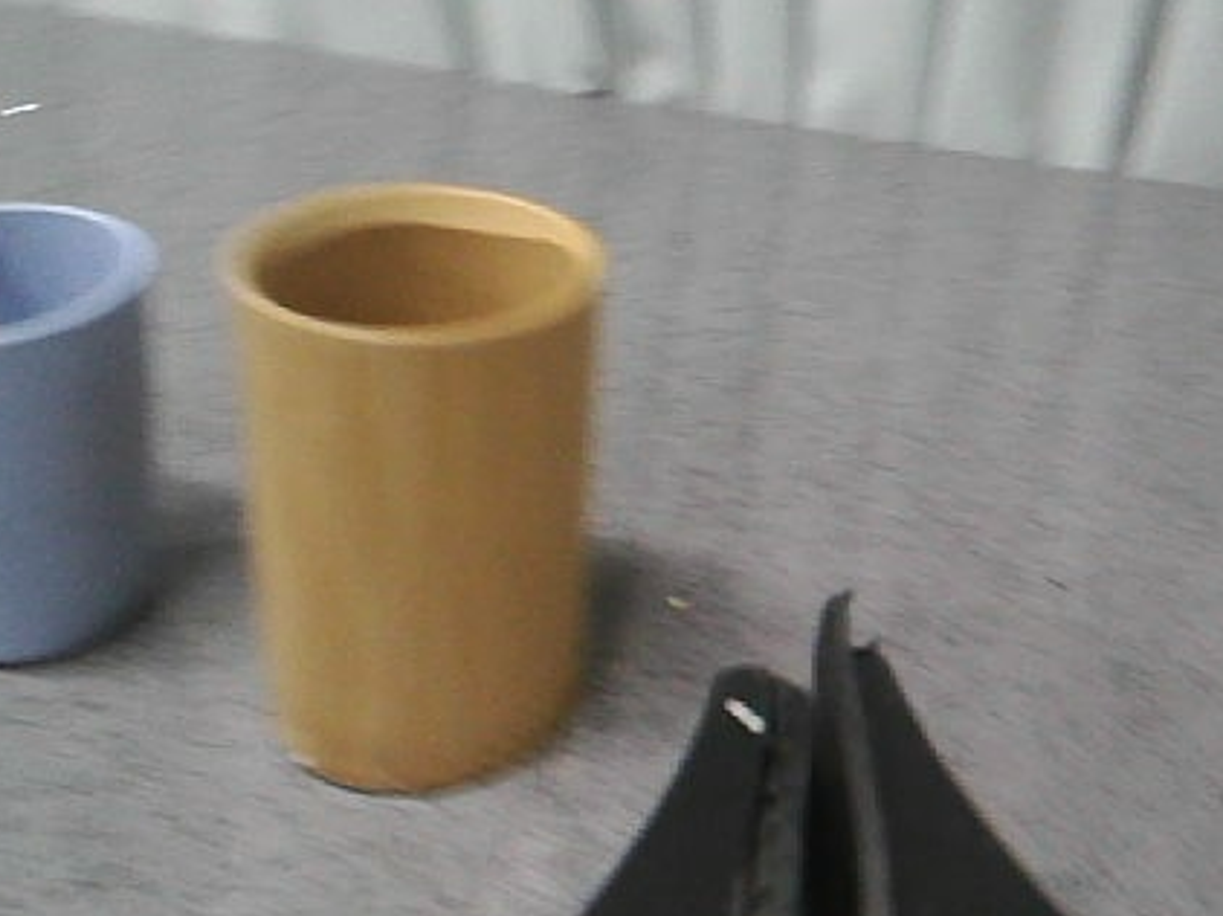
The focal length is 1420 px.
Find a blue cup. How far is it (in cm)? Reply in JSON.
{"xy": [7, 442], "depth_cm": 33.7}
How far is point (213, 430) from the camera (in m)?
0.485
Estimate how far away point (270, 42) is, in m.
0.827
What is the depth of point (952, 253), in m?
0.652
